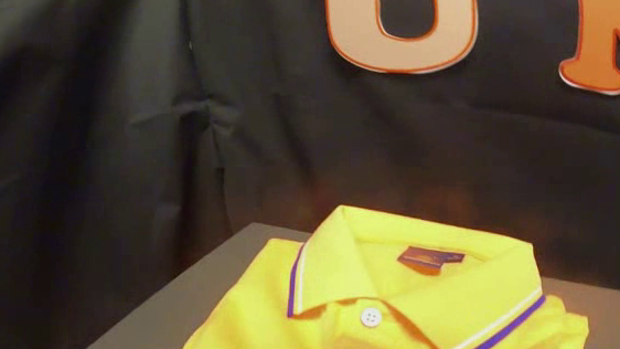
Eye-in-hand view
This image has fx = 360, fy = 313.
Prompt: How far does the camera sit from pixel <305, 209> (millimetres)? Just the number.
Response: 920

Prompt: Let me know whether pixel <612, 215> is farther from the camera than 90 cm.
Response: nope

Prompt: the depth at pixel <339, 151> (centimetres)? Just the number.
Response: 80.4

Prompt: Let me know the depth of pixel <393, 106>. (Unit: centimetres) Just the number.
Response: 69.5

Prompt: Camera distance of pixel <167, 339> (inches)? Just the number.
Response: 8.0

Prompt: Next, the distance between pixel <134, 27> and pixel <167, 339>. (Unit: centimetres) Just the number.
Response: 66.2

